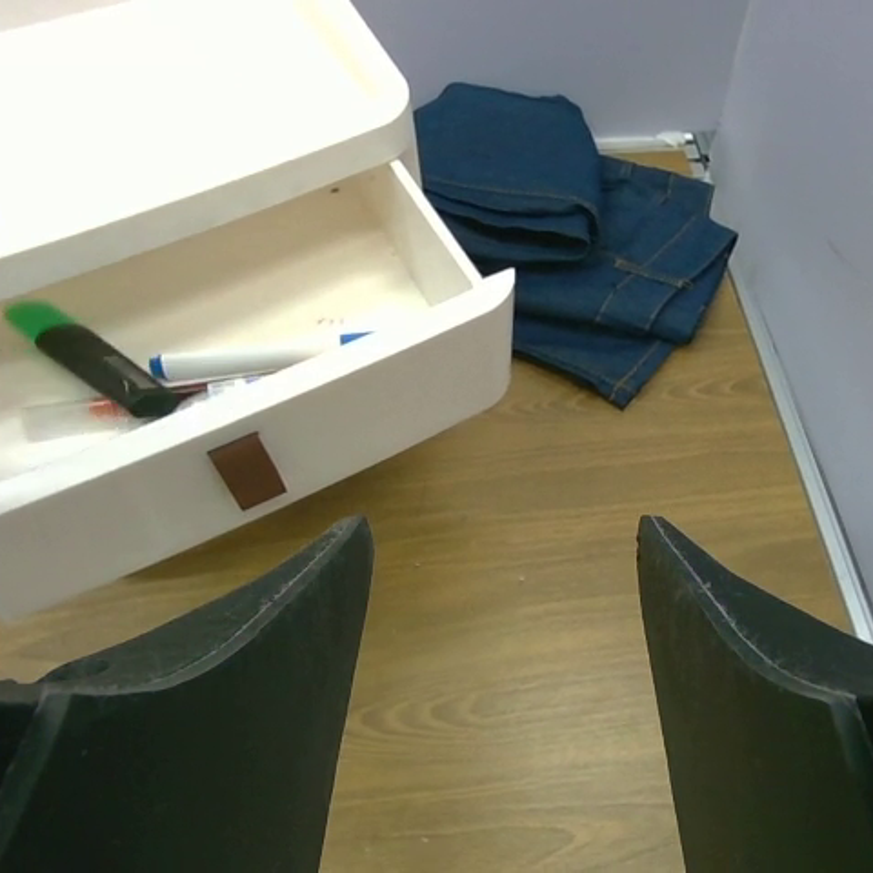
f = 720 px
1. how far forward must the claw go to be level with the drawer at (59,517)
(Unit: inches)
~2.6 in
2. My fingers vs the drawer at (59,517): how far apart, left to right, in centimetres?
left 16.7 cm
